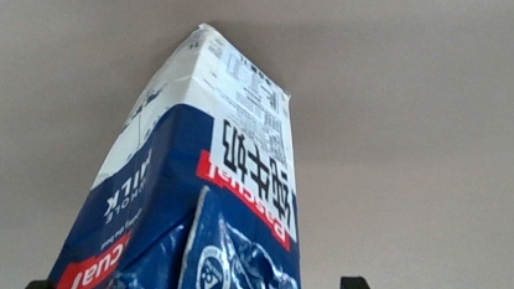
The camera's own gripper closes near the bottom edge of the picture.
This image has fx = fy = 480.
Compute the up-down displacement of the carton at [202, 210] from the gripper's pointing axis in the gripper's own frame. (Unit: cm) Roughly is fine.
3 cm up

